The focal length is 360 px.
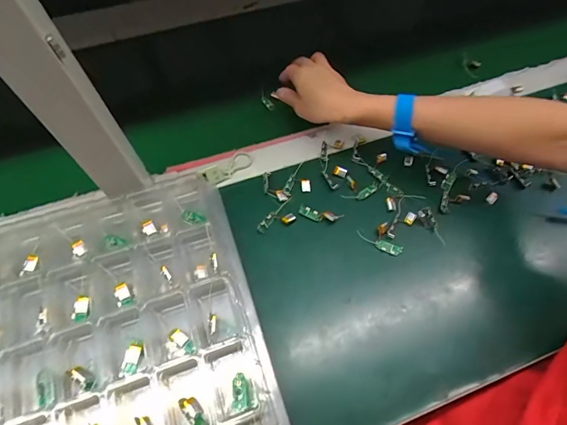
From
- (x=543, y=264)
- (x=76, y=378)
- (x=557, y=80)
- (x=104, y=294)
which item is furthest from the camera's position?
(x=557, y=80)

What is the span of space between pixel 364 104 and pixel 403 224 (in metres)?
0.144

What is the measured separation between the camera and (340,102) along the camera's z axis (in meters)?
0.422

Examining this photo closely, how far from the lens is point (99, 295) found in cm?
34.7

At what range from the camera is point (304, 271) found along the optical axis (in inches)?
16.13

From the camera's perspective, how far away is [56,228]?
1.231 feet

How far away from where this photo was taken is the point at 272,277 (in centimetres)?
40.6

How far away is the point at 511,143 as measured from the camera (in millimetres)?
345

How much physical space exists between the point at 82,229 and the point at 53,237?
2.6 centimetres

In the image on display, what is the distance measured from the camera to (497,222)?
409mm

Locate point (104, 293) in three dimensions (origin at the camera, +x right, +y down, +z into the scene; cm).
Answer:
(-16.3, 7.5, 34.8)

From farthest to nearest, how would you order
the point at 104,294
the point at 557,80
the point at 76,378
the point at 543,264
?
the point at 557,80
the point at 543,264
the point at 104,294
the point at 76,378

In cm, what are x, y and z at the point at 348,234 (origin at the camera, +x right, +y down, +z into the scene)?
(7.3, 2.4, 40.4)

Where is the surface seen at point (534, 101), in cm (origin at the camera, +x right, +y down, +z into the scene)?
(23.7, -10.5, 32.6)

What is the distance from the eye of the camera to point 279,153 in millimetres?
470

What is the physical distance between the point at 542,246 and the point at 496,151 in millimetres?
127

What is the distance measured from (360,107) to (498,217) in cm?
20.7

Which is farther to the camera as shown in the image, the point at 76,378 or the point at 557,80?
the point at 557,80

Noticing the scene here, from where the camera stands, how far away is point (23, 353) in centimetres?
32.4

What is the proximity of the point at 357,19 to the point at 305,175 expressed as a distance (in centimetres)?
60.4

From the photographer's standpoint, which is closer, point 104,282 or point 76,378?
point 76,378

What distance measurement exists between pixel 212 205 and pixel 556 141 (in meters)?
0.343

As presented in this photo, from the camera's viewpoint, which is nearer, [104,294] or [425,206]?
[104,294]
